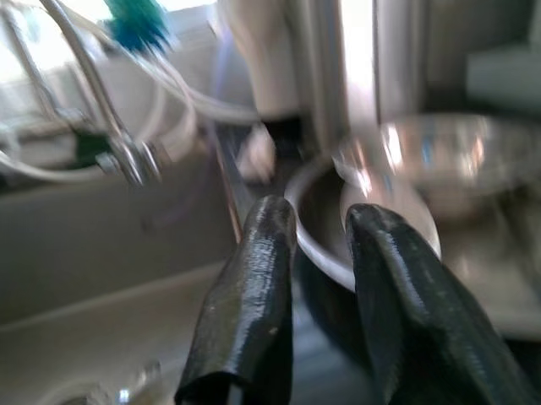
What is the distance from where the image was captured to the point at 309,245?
16.9cm

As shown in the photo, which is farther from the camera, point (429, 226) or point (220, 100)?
point (220, 100)

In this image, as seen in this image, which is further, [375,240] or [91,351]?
[91,351]

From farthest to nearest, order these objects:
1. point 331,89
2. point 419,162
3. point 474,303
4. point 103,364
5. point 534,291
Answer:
point 103,364 → point 331,89 → point 419,162 → point 534,291 → point 474,303

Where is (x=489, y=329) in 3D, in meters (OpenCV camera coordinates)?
(0.038, 0.024, 0.059)

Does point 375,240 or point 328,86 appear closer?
point 375,240

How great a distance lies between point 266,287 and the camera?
59mm

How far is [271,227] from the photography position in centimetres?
7.7

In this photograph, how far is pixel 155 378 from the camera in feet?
1.272

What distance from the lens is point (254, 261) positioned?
6.4 cm

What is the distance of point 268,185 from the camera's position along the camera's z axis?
318mm

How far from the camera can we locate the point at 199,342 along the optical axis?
5.7 centimetres

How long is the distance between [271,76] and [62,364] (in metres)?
0.485

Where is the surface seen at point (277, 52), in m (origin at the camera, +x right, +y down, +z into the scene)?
(0.008, -0.155, 0.373)

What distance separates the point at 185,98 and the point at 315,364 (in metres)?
0.362

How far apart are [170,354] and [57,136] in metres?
0.337

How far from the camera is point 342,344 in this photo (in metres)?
0.151

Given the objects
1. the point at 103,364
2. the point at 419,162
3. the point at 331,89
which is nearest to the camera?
the point at 419,162

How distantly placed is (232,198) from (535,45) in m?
0.416

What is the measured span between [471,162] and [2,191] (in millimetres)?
562

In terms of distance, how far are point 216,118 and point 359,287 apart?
0.413 m

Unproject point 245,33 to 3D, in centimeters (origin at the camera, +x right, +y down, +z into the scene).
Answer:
(-2.6, -17.1, 36.0)

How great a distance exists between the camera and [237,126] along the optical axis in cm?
48.2
